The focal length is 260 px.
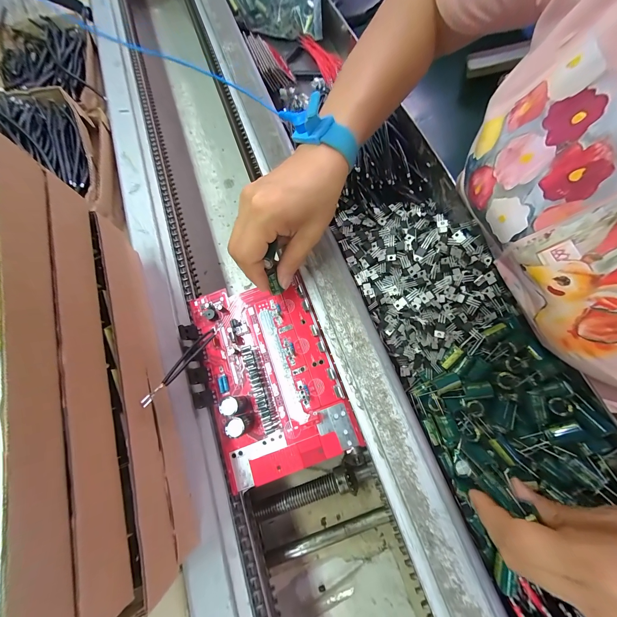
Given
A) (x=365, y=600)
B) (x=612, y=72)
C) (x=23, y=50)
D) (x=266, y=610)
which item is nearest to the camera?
(x=612, y=72)

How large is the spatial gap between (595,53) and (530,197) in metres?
0.073

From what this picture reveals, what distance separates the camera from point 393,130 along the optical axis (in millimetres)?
347

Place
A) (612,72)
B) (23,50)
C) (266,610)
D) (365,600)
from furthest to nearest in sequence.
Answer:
1. (23,50)
2. (365,600)
3. (266,610)
4. (612,72)

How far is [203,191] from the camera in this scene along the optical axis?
479mm

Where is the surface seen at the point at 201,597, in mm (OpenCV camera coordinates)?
(-85, 231, 212)

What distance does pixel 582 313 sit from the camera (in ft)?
0.557

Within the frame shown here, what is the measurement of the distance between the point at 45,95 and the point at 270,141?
1.090 feet

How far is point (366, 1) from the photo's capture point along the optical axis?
879 millimetres

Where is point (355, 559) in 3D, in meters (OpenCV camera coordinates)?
(0.054, 0.288, 0.303)

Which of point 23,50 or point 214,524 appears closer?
point 214,524

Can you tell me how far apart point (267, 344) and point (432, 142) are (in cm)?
145.2

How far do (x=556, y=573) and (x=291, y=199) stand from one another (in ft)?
0.950

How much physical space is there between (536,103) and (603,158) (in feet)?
0.179

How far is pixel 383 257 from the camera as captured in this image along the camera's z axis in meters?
0.297

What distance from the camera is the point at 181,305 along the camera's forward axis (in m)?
0.302

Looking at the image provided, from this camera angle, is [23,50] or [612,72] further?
[23,50]

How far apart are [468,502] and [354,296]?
0.211m

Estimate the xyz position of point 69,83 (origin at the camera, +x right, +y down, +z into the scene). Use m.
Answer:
(-0.373, -0.352, 0.413)

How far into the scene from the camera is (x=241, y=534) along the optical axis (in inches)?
9.23

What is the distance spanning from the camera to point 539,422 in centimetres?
23.8

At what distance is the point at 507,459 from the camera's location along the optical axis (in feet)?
0.805

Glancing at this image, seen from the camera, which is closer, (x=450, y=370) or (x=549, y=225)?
(x=549, y=225)
